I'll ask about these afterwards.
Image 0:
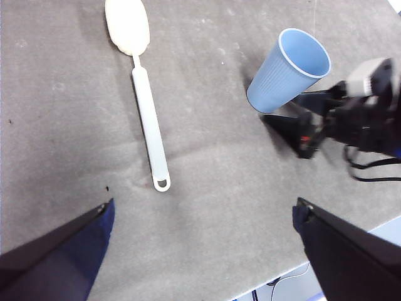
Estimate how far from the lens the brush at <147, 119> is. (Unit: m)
0.351 meters
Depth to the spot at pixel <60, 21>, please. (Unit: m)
0.387 meters
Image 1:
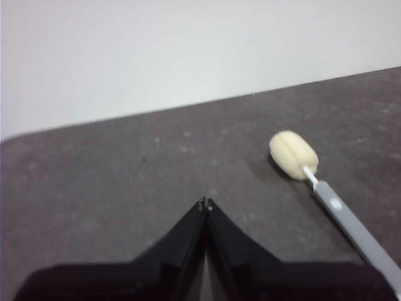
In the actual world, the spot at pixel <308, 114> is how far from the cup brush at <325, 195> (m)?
0.324 meters
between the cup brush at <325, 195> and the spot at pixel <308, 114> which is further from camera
The spot at pixel <308, 114>
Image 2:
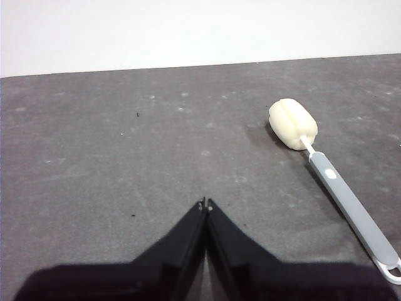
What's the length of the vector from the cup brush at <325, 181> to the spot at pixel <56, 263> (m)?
0.277 meters
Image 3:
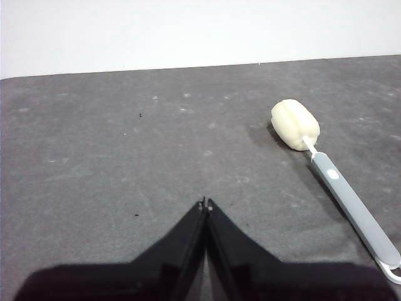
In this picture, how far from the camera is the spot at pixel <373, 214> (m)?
0.296 meters
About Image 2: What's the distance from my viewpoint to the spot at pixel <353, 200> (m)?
0.287 meters
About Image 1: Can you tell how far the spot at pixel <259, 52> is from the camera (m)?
0.763 meters
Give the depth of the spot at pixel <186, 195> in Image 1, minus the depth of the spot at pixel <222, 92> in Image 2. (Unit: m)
-0.187 meters
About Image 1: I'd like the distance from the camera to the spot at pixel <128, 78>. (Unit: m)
0.712 meters
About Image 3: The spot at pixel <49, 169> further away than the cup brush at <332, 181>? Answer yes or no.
Yes
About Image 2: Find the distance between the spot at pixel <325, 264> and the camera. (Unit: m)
0.058 meters
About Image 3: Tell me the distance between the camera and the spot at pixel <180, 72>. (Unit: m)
0.708 meters
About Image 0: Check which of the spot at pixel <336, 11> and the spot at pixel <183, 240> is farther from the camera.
The spot at pixel <336, 11>
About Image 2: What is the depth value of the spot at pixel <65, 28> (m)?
0.643 meters
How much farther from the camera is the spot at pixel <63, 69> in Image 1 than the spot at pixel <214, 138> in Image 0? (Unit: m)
0.272 meters
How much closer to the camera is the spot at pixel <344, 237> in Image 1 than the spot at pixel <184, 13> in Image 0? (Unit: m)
0.188 meters
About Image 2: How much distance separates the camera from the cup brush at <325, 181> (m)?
0.317 meters
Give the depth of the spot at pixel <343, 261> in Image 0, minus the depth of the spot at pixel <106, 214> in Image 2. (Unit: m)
-0.197 meters
